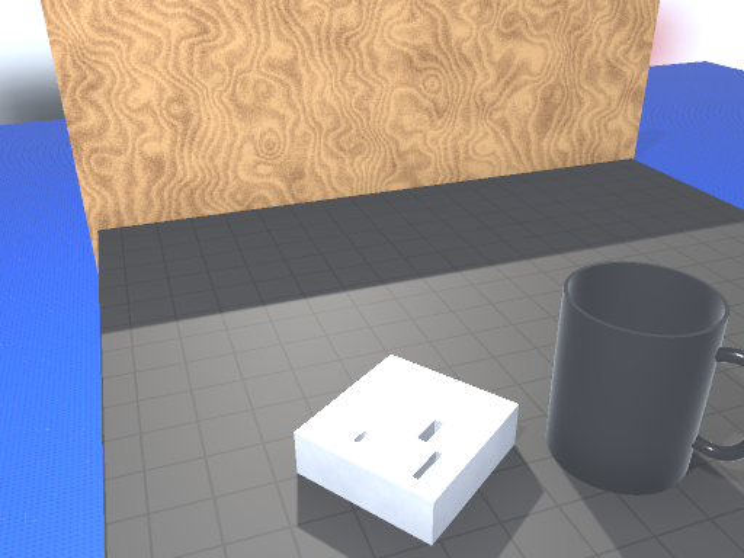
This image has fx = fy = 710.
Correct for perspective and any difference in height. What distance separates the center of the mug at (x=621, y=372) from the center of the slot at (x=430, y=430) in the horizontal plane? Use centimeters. 14
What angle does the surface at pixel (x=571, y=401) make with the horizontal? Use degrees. 89
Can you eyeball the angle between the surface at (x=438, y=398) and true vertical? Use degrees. 90
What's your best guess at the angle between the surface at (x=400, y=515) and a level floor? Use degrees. 90
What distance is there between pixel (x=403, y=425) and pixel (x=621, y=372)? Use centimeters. 14
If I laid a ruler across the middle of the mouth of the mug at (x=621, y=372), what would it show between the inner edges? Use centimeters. 9
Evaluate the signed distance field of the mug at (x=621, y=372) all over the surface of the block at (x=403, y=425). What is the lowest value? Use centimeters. 2
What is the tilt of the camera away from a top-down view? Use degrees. 62
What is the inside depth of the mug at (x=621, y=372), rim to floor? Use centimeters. 12
